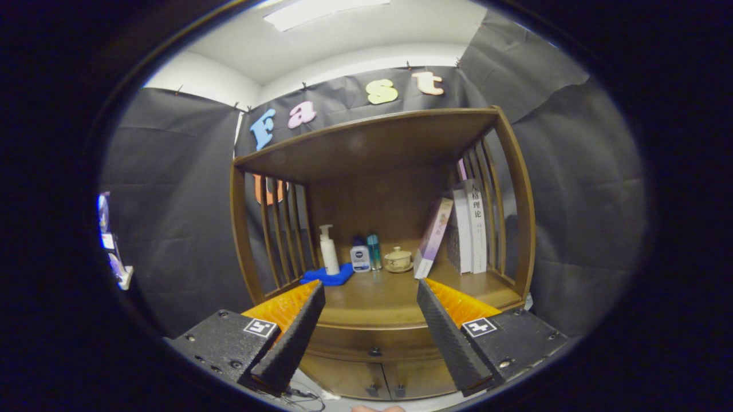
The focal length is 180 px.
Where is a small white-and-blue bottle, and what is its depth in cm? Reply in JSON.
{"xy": [360, 255], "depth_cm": 55.9}
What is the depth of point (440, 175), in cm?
56.7
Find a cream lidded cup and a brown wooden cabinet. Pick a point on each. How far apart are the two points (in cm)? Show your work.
Cream lidded cup: pixel (397, 258), depth ≈ 50.1 cm
Brown wooden cabinet: pixel (518, 188), depth ≈ 23.1 cm
Gap in the image plane ≈ 26.3 cm
Depth gap = 50.1 - 23.1 = 27.0 cm
Distance = √(gap in the image plane² + depth gap²) = √(26.3² + 27.0²) = 37.7 cm
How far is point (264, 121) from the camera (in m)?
1.12
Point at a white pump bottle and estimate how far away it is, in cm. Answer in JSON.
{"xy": [328, 249], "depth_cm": 54.1}
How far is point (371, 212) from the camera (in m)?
0.61
